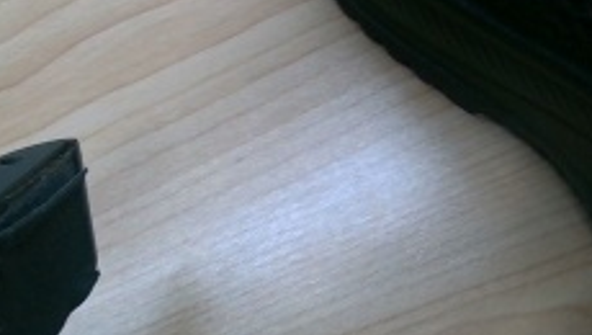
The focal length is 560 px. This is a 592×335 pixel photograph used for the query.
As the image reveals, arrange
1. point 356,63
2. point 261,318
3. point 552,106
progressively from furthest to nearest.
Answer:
point 356,63, point 261,318, point 552,106

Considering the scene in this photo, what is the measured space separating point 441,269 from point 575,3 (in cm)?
6.0

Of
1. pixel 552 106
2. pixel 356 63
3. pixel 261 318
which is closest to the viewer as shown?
pixel 552 106

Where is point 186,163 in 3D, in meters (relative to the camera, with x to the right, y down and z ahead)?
(-0.026, -0.001, 0.135)

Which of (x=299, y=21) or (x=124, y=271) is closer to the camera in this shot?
(x=124, y=271)

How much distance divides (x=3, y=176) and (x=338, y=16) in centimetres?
9.7

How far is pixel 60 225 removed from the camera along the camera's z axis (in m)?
0.081

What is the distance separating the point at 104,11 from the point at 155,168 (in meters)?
0.050

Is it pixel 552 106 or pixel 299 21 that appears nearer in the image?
pixel 552 106

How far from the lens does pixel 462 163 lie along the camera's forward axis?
13.1 cm

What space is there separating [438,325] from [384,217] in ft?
0.086

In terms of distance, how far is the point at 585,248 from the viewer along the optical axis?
0.121 meters

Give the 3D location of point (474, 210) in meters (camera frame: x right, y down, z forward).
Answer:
(0.041, 0.010, 0.126)

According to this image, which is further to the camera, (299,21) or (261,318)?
(299,21)

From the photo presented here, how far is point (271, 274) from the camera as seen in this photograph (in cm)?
12.4

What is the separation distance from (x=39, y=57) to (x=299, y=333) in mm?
98

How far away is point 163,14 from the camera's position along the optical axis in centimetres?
15.2

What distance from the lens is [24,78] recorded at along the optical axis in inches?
5.78

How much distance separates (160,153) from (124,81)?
0.91 inches

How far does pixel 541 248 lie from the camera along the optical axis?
121 millimetres

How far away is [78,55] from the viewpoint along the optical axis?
0.488 ft

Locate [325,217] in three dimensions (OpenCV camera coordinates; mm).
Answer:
(7, 11, 128)

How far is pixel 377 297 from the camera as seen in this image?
120 mm
